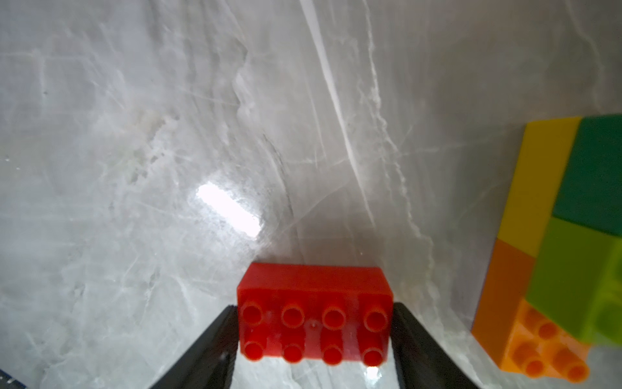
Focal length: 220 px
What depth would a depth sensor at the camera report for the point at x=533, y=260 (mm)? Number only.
83
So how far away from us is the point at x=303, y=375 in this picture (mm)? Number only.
120
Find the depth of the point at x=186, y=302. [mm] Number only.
114
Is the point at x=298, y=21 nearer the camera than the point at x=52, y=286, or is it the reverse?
point at x=298, y=21
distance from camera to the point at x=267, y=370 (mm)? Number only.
120
